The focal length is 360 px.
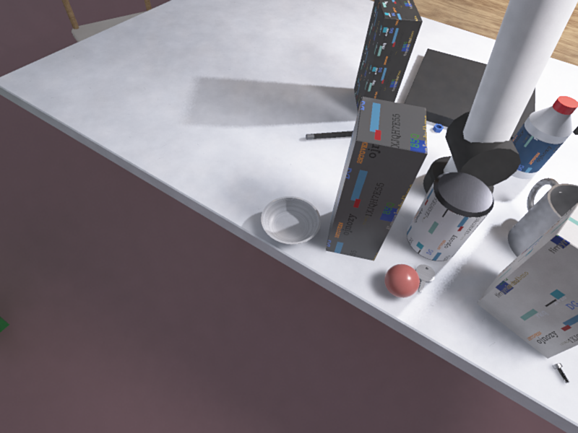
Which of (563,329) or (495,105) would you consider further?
(495,105)

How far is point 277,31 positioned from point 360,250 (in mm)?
656

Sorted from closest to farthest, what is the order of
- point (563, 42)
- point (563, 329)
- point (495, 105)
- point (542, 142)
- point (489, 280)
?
point (563, 329), point (495, 105), point (489, 280), point (542, 142), point (563, 42)

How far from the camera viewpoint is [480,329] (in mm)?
446

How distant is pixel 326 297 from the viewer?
1.47 metres

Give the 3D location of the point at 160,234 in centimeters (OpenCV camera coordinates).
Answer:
(-57.8, 8.3, 160.7)

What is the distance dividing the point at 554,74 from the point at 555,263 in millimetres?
713

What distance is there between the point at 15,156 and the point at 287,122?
72.17 inches

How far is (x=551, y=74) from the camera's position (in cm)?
83.9

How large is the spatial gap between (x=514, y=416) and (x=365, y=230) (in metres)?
1.25

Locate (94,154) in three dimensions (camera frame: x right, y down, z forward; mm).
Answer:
(-1030, -331, 1887)

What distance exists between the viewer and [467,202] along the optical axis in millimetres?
426

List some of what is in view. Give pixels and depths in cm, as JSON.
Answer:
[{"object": "box", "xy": [386, 49], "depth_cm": 58.6}, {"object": "ball", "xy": [402, 281], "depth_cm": 43.7}, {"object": "can", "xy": [449, 215], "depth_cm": 42.8}, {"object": "pencil", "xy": [329, 135], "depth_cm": 64.2}]

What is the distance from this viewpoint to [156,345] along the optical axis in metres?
1.31

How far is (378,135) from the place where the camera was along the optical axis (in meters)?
0.35

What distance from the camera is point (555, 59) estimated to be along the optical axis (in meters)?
0.89

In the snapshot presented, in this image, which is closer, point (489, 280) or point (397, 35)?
point (489, 280)

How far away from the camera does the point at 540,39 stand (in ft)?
1.19
